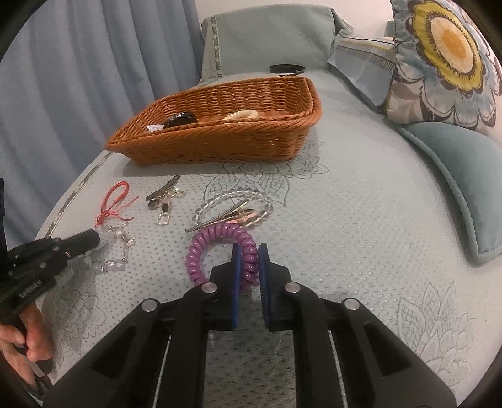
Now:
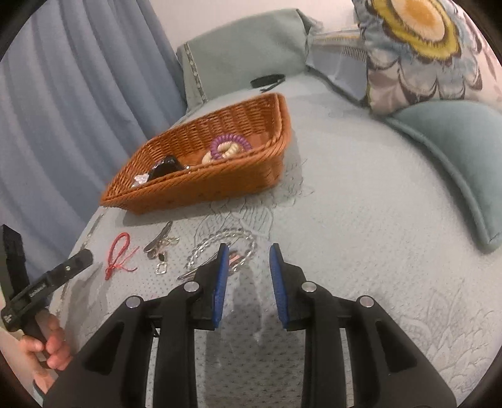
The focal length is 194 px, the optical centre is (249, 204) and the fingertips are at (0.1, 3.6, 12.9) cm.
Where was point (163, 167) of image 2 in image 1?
[181, 120]
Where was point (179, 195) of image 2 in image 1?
[193, 150]
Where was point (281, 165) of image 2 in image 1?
[303, 140]
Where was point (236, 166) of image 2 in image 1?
[268, 126]
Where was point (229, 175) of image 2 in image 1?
[253, 135]
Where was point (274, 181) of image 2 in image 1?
[292, 154]
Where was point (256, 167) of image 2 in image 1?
[283, 133]
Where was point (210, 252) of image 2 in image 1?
[221, 209]
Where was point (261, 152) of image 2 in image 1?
[294, 119]
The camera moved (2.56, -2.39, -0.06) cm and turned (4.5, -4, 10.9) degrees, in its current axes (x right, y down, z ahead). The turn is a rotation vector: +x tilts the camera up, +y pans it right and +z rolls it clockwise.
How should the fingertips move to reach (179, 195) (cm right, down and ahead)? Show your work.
Match in image 1: (193, 150)
Lens distortion: small
With the camera's turn undone = (193, 150) rotated by (-4.5, 4, -10.9) degrees = (201, 177)
Shift in x = 201 - 179 = 22 px
Pixels from centre = 201 - 249 = -48 px
Depth = (focal length × move right - pixels from centre × move ahead) / shift = (194 × 2.56 - (-48) × (-0.06)) / 22 = (496.64 - 2.88) / 22 = 493.76 / 22 = 22.4 cm
Right of the camera ≈ -8.6 cm
Down from the camera ≈ -1.0 cm
From the fingertips = (right, down, depth) - fingertips = (-8.6, -1.0, 22.4) - (0.1, 3.6, 12.9) = (-8.7, -4.6, 9.5) cm
Between the fingers? no
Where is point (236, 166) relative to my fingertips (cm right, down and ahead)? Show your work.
Match in image 1: (268, 126)
Lens distortion: small
With the camera's turn undone = (268, 126) rotated by (-4.5, 4, -10.9) degrees = (268, 139)
Shift in x = 268 - 236 = 32 px
Pixels from centre = 268 - 249 = 19 px
Depth = (focal length × move right - pixels from centre × move ahead) / shift = (194 × 2.56 - 19 × (-0.06)) / 32 = (496.64 - (-1.14)) / 32 = 497.78 / 32 = 15.6 cm
Right of the camera = (x - centre x) × depth / focal length = (236 - 249) × 15.6 / 194 = -1.0 cm
Down from the camera = (y - centre y) × depth / focal length = (166 - 204) × 15.6 / 194 = -3.1 cm
From the fingertips = (right, down, depth) - fingertips = (-1.0, -3.1, 15.6) - (0.1, 3.6, 12.9) = (-1.1, -6.7, 2.7) cm
Between the fingers? no
